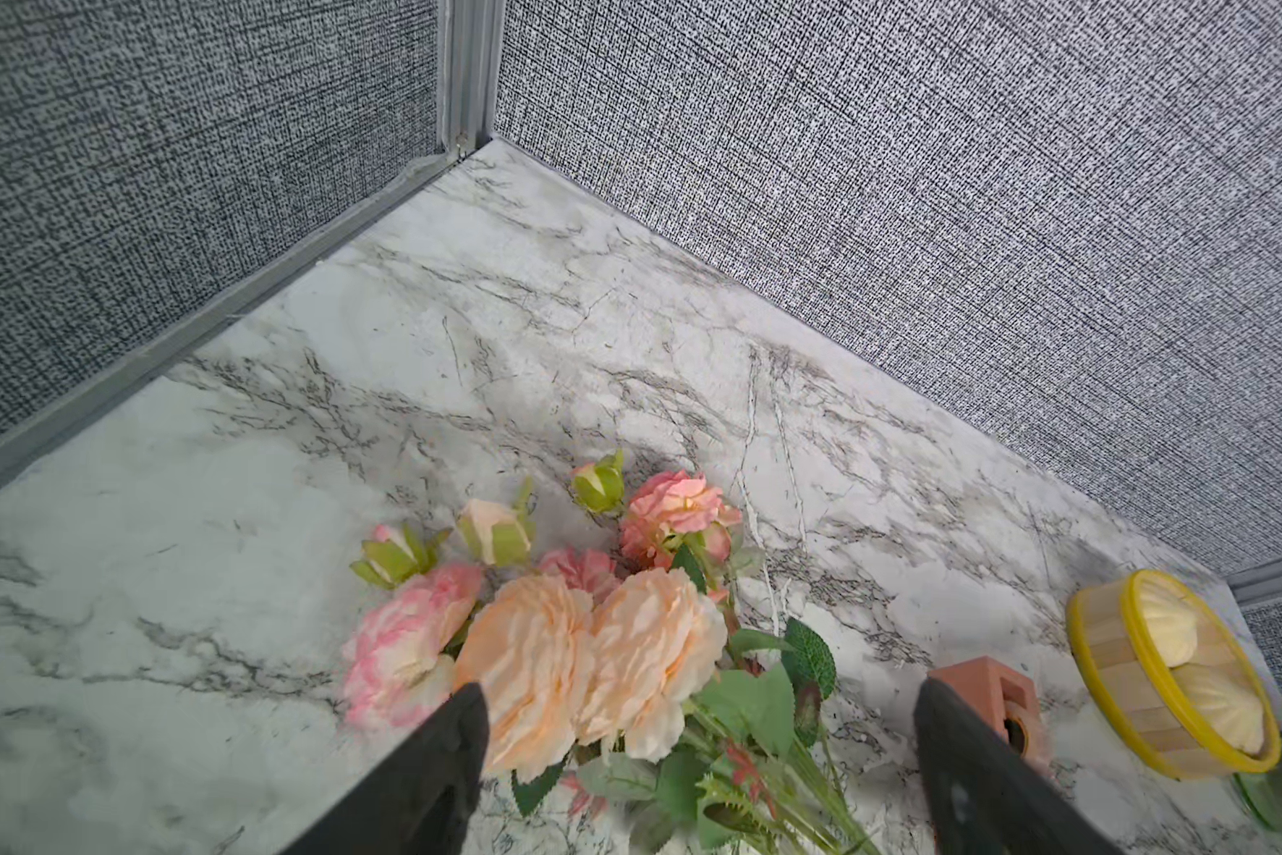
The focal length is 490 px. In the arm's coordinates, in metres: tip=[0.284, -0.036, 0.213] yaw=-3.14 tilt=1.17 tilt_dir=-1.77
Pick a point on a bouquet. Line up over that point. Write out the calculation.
Bouquet: at (644, 703)
Where the gripper would land: (559, 763)
Gap right in the picture ≈ 0.029 m
Gap up in the picture ≈ 0.019 m
Picture right, in the arm's axes = (cos(yaw), sin(yaw)) = (cos(-3.14), sin(-3.14)) = (-1.000, -0.002)
Picture up, in the arm's axes = (-sin(yaw), cos(yaw)) = (0.002, -1.000)
Move = gap right × picture right + gap up × picture up = 0.029 × (-1.000, -0.002) + 0.019 × (0.002, -1.000) = (-0.029, -0.019) m
Goal = tip + move = (0.284, -0.036) + (-0.029, -0.019) = (0.255, -0.055) m
Length of the move = √((-0.029)² + (-0.019)²) = 0.035 m
Already lined up (within 0.02 m)? 0.035 ≥ 0.02, so no
